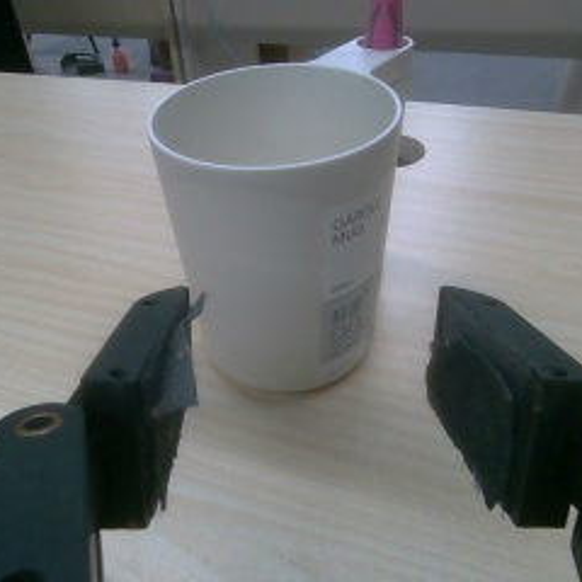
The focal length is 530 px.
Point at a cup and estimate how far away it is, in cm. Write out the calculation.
Location: (275, 134)
Opposite edges: (272, 67), (290, 391)
Size in pixels = √((290 - 272)² + (391 - 67)²) = 324 px
Real size ≈ 11.5 cm
Distance from the camera = focal length × real size / size in pixels = 530 × 11.5 / 324 = 18.8 cm
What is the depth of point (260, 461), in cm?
17.9
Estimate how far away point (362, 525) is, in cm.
16.1
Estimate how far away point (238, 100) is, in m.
0.186
